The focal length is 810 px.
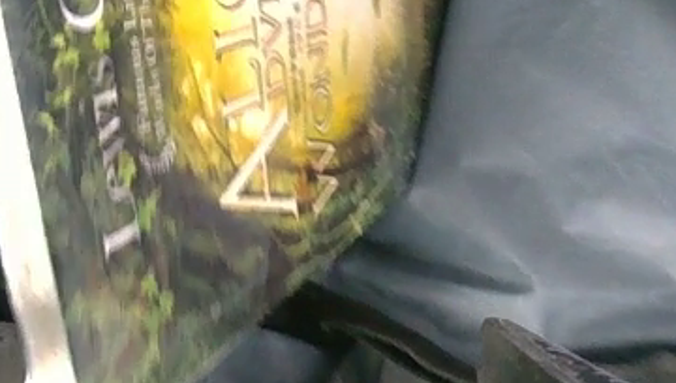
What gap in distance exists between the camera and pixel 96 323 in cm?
14.4

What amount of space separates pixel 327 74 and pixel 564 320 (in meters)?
0.118

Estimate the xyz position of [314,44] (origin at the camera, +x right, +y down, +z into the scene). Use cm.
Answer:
(-0.7, -3.9, 22.1)

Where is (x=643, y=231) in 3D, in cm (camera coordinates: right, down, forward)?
(9.8, 1.4, 27.5)

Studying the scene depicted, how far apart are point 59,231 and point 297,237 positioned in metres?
0.098

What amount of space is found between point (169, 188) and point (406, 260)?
0.136m

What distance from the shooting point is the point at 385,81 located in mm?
263

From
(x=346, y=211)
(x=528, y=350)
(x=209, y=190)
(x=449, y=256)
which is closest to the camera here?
(x=528, y=350)

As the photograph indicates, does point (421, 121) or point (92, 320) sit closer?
point (92, 320)

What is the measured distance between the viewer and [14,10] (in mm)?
125

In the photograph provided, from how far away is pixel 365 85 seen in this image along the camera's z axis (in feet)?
0.824

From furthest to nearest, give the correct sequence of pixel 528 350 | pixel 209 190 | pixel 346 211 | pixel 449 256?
pixel 449 256
pixel 346 211
pixel 209 190
pixel 528 350

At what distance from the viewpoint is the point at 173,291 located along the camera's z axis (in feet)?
0.555

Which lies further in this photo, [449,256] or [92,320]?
[449,256]

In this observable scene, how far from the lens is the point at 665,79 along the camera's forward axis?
0.272 m

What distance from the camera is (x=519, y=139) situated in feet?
0.918

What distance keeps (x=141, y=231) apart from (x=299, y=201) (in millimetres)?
70

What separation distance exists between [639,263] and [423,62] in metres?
0.098

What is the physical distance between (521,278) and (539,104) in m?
0.058

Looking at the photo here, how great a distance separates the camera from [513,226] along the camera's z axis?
0.917 ft

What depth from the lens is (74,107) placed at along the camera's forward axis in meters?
0.139

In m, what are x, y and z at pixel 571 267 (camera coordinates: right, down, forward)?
(0.076, 0.026, 0.276)
